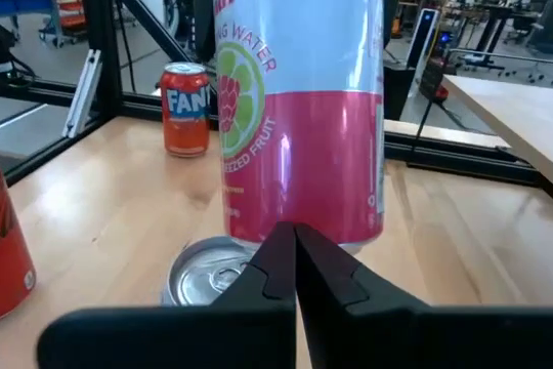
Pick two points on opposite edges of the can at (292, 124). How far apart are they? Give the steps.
True size ~ 5.7 cm
Edges: (219, 125), (383, 124)
Size in the image = sqrt((383 - 219)**2 + (125 - 124)**2) = 164 px
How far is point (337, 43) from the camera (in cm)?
10.4
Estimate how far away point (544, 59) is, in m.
3.69
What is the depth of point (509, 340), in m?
0.04
